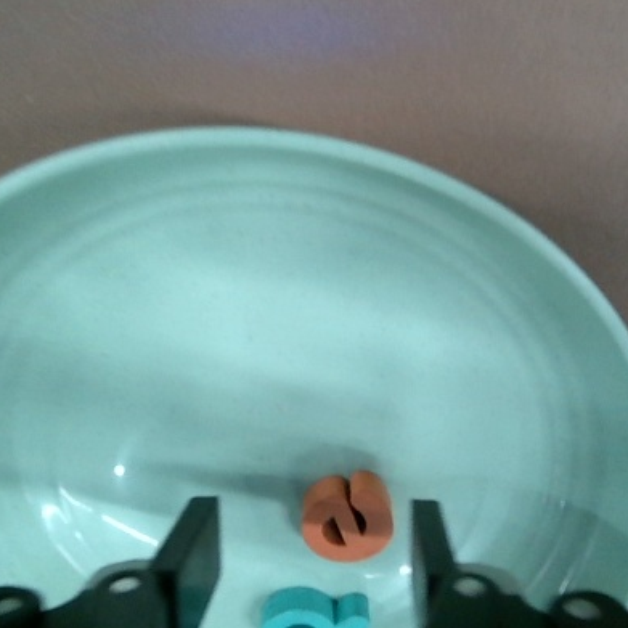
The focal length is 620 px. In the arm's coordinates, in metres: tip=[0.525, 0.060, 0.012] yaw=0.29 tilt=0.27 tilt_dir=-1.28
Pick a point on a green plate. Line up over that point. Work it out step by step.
Green plate: pixel (34, 291)
Where the gripper would land: (318, 523)
Gap right in the image ≈ -0.062 m
Gap up in the image ≈ 0.069 m
Image right, in the arm's axes = (cos(yaw), sin(yaw)) = (cos(0.29), sin(0.29)) = (0.958, 0.286)
Image up, in the arm's axes = (-sin(yaw), cos(yaw)) = (-0.286, 0.958)
Move = gap right · image right + gap up · image up = -0.062 · (0.958, 0.286) + 0.069 · (-0.286, 0.958) = (-0.079, 0.048) m
Goal = tip + move = (0.525, 0.060) + (-0.079, 0.048) = (0.446, 0.108) m
Distance to move = √((-0.079)² + 0.048²) = 0.092 m
Lined up before moving (within 0.02 m)? 0.092 ≥ 0.02, so no
